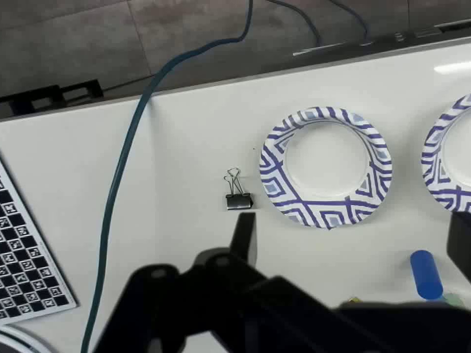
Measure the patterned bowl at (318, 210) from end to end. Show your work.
Physical span ≈ 15.0 cm
Endpoints: (261, 179), (389, 155)
Apparent span = √((389 - 261)² + (179 - 155)²) = 130 px
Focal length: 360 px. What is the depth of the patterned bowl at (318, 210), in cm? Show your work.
Depth = focal length · physical span / apparent span = 360 · 15.0 / 130 = 41.5 cm
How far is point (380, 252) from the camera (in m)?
0.498
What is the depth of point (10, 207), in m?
0.535
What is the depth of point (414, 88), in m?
0.398
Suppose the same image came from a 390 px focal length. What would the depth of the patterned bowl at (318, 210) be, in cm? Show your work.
Depth = focal length · physical span / apparent span = 390 · 15.0 / 130 = 45.0 cm
